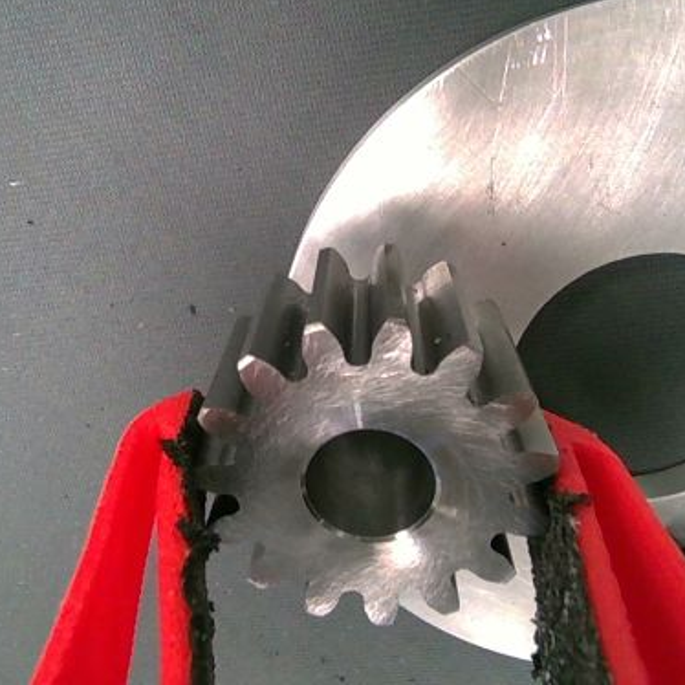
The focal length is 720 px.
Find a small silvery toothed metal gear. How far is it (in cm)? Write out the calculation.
Position in the image: (380, 445)
Edge pixels: (304, 292), (436, 608)
Size in the image = sqrt((436 - 304)^2 + (608 - 292)^2) = 342 px
Real size ≈ 4.2 cm
Depth = focal length * real size / size in the image = 720 * 4.2 / 342 = 8.8 cm
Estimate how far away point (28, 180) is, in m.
0.130
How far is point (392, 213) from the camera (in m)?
0.120
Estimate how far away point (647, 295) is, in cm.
12.8
